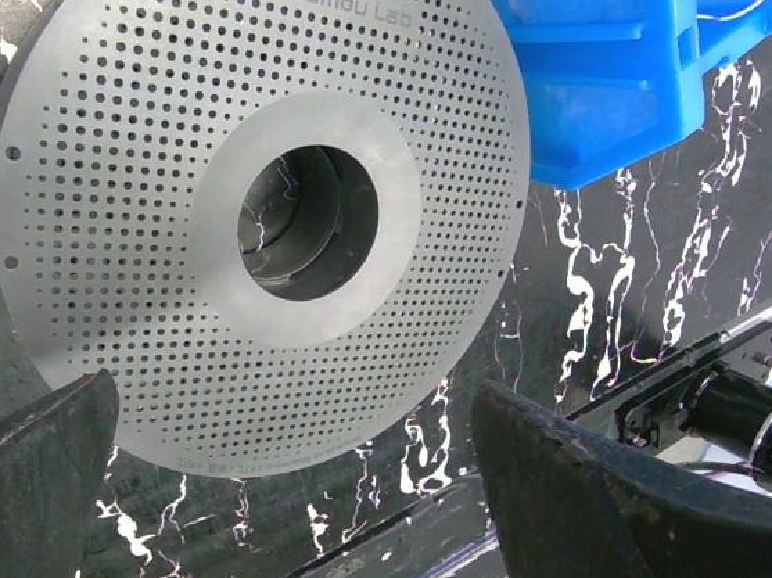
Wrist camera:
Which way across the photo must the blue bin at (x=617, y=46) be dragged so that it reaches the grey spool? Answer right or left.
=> left
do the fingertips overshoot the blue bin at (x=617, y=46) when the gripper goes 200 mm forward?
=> yes
